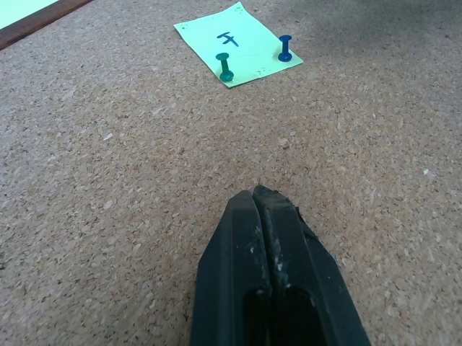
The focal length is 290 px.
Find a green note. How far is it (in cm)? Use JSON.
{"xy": [253, 47], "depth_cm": 16.9}
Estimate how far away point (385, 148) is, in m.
0.121
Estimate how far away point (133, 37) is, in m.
0.179
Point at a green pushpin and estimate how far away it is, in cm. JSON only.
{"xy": [227, 76], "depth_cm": 14.9}
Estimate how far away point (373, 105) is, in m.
0.137
